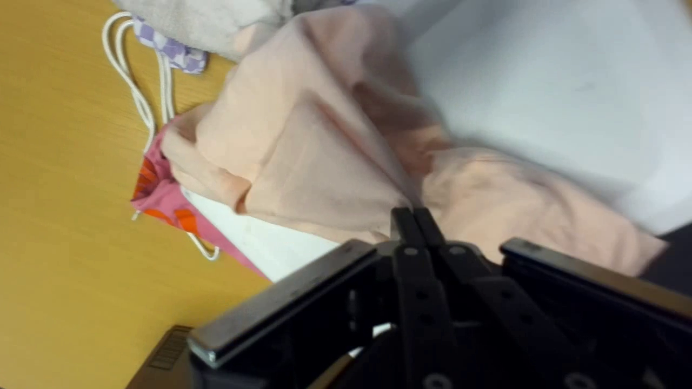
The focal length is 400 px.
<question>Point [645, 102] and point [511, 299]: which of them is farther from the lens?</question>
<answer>point [645, 102]</answer>
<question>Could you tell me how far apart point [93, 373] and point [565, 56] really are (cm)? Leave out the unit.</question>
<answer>93</answer>
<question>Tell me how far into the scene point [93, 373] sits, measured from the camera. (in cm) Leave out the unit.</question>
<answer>77</answer>
